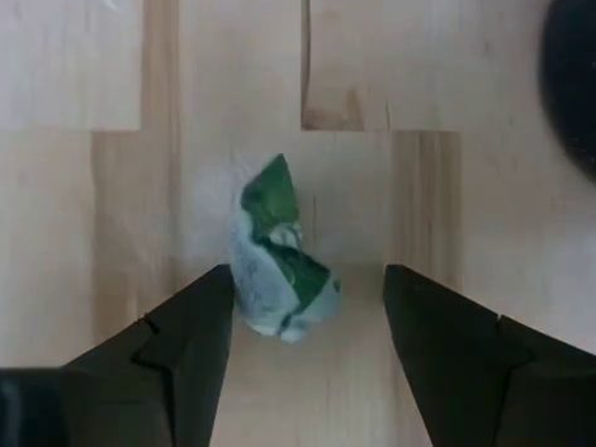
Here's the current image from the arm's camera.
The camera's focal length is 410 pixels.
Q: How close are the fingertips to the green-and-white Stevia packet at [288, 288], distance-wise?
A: approx. 1.6 cm
